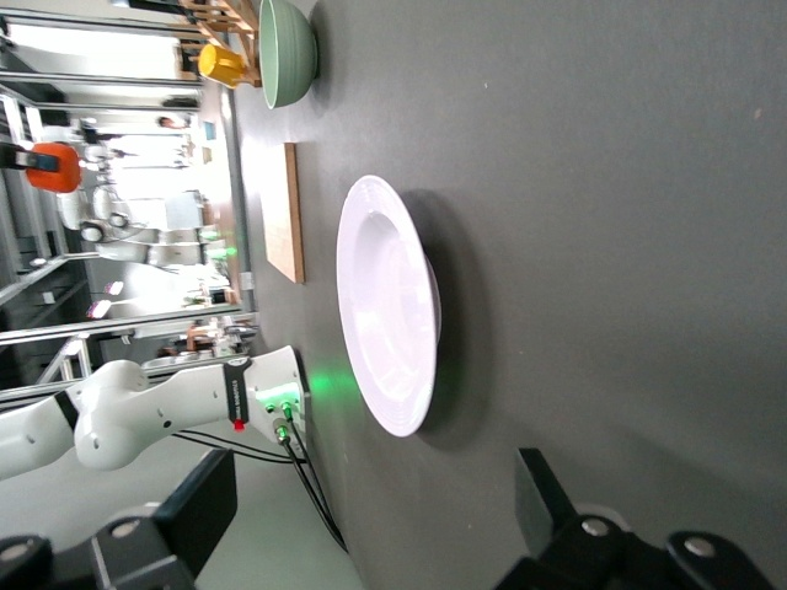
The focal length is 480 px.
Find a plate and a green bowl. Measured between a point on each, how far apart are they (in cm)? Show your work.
Plate: at (389, 300), depth ≈ 43.3 cm
Green bowl: at (288, 46), depth ≈ 55.9 cm
Difference across the image ≈ 32.4 cm
Depth difference = 55.9 - 43.3 = 12.6 cm
Distance = √(difference across the image² + depth difference²) = √(32.4² + 12.6²) = 34.8 cm
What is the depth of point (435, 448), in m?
0.405
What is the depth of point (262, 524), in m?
0.827
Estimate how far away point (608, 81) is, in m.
0.204
